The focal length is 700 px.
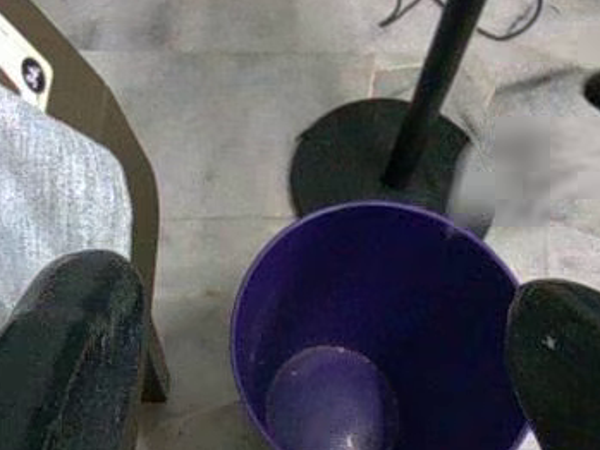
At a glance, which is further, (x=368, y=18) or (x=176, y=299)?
(x=368, y=18)

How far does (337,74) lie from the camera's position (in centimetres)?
100.4

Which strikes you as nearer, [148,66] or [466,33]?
[466,33]

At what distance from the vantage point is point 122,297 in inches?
3.58

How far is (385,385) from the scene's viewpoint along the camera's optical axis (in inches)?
31.72

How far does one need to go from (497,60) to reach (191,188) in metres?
0.50

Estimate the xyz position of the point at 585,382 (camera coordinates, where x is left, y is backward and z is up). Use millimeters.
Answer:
(-33, -81, -18)

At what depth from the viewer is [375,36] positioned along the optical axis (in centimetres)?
104.3

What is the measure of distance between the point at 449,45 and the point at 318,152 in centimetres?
26.3

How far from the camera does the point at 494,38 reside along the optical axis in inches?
42.30

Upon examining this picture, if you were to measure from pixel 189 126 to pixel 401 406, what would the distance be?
17.78 inches

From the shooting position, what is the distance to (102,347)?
7.8 cm

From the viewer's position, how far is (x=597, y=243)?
942 mm

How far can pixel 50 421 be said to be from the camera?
2.47 inches

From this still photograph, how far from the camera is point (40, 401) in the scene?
6.4cm

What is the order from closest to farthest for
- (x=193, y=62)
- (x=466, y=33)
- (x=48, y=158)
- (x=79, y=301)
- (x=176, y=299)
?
(x=79, y=301) → (x=48, y=158) → (x=466, y=33) → (x=176, y=299) → (x=193, y=62)

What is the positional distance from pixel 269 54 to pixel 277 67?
0.03 meters

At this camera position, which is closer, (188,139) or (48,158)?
(48,158)

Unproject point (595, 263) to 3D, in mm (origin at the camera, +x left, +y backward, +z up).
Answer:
(-389, -928, -51)

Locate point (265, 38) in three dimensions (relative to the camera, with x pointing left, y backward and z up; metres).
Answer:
(0.050, -1.013, 0.267)

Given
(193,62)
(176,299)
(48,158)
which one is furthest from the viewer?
(193,62)

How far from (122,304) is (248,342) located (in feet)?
1.78

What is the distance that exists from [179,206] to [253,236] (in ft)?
0.33
